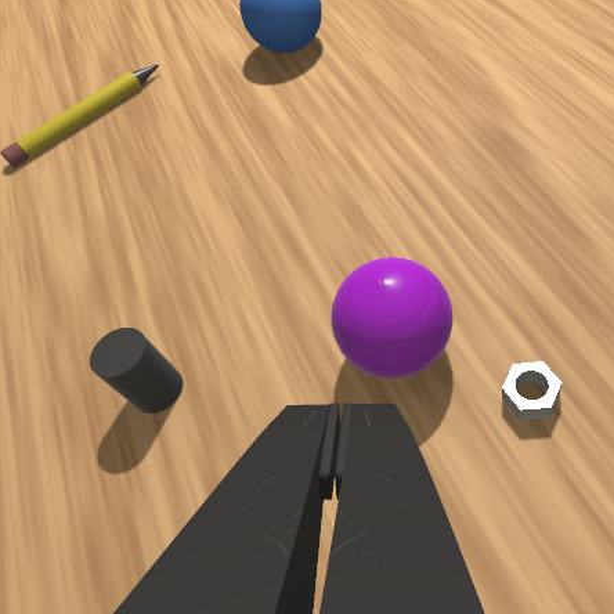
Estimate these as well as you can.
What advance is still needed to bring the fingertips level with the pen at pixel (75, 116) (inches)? 9.3 in.
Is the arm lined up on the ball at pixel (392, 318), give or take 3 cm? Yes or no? Yes.
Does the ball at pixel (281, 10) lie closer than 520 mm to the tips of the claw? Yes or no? Yes.
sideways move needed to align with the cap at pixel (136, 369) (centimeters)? Maybe 7.3 cm to the left.
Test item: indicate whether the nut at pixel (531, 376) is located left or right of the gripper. Right, as far as I can tell.
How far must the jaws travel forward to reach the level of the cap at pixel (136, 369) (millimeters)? About 72 mm.
